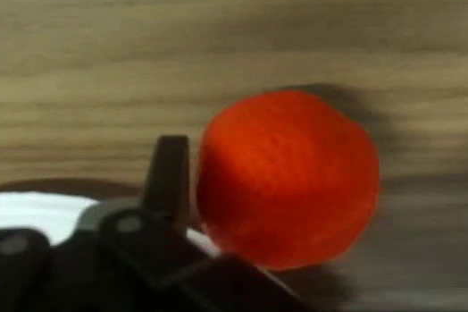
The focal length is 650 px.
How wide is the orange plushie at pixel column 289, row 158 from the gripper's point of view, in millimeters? 43 mm
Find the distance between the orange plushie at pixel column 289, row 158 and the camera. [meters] 0.146 m
